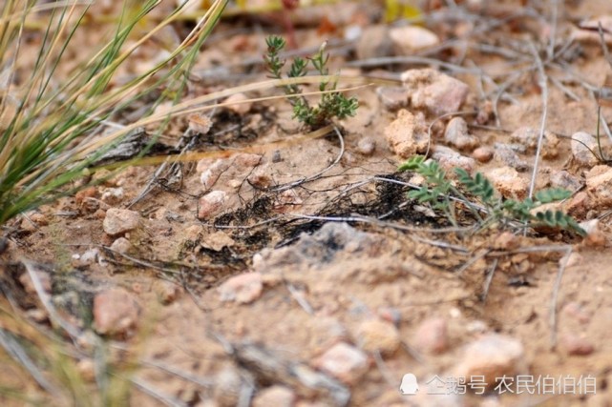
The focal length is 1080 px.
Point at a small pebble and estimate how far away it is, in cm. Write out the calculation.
Pixel: (344, 363)
Opposite edges: (317, 358), (368, 367)
Apparent span = sqrt((368 - 317)^2 + (367 - 358)^2) = 52 px
Real span ≈ 2.0 cm
Distance from the camera = focal length * real span / apparent span = 1080 * 2.0 / 52 = 41.5 cm
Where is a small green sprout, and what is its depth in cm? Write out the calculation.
Pixel: (485, 199)
Opposite edges: (399, 169), (584, 232)
Apparent span = sqrt((584 - 399)^2 + (232 - 169)^2) = 195 px
Real span ≈ 8.6 cm
Distance from the camera = focal length * real span / apparent span = 1080 * 8.6 / 195 = 47.6 cm
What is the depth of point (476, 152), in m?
0.556
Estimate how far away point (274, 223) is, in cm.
49.9
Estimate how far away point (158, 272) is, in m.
0.469
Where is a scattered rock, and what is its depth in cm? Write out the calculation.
Pixel: (492, 358)
Opposite edges: (455, 366), (523, 353)
Apparent span = sqrt((523 - 455)^2 + (366 - 353)^2) = 69 px
Real span ≈ 2.6 cm
Distance from the camera = focal length * real span / apparent span = 1080 * 2.6 / 69 = 40.7 cm
